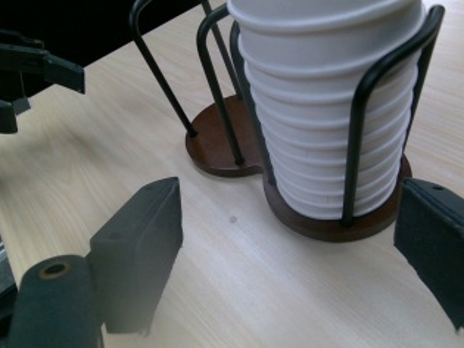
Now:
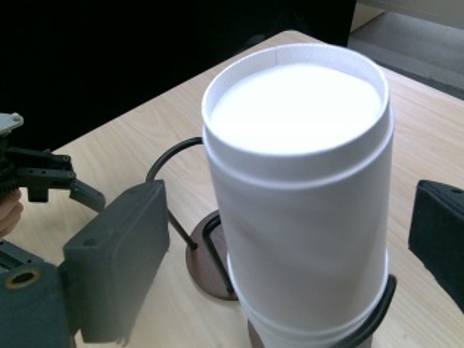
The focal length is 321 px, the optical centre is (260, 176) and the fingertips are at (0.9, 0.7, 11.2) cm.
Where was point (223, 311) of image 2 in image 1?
[233, 188]
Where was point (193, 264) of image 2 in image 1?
[195, 148]
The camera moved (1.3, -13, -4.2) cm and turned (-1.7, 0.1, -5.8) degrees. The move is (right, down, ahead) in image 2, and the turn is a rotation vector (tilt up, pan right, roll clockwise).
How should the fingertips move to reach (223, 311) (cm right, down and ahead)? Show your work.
Same point in image 1: (233, 188)
Lens distortion: small
Corrected for the turn = (233, 188) rotated by (1.7, -0.1, 5.8) degrees = (232, 176)
Parallax in y = 176 - 311 = -135 px
Pixels from centre = 176 - 176 = 0 px
Depth = (focal length * move down - pixels from centre * move ahead) / parallax = (321 * (-13) - 0 * (-4.2)) / (-135) = (-4173 - 0) / (-135) = -4173 / (-135) = 30.9 cm
Right of the camera = (x - centre x) * depth / focal length = (223 - 260) * 30.9 / 321 = -3.6 cm
Down from the camera = (y - centre y) * depth / focal length = (311 - 176) * 30.9 / 321 = 13.0 cm
Offset = (right, down, depth) - fingertips = (-3.6, 13.0, 30.9) - (0.9, 0.7, 11.2) = (-4.5, 12.3, 19.7) cm
Between the fingers? no
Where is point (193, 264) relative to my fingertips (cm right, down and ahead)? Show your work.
Same point in image 1: (195, 148)
Lens distortion: small
Corrected for the turn = (195, 148) rotated by (1.7, -0.1, 5.8) degrees = (198, 132)
Parallax in y = 132 - 264 = -132 px
Pixels from centre = 132 - 176 = -44 px
Depth = (focal length * move down - pixels from centre * move ahead) / parallax = (321 * (-13) - (-44) * (-4.2)) / (-132) = (-4173 - 184.8) / (-132) = -4357.8 / (-132) = 33.0 cm
Right of the camera = (x - centre x) * depth / focal length = (193 - 260) * 33.0 / 321 = -6.9 cm
Down from the camera = (y - centre y) * depth / focal length = (264 - 176) * 33.0 / 321 = 9.0 cm
Offset = (right, down, depth) - fingertips = (-6.9, 9.0, 33.0) - (0.9, 0.7, 11.2) = (-7.8, 8.3, 21.8) cm
Between the fingers? no
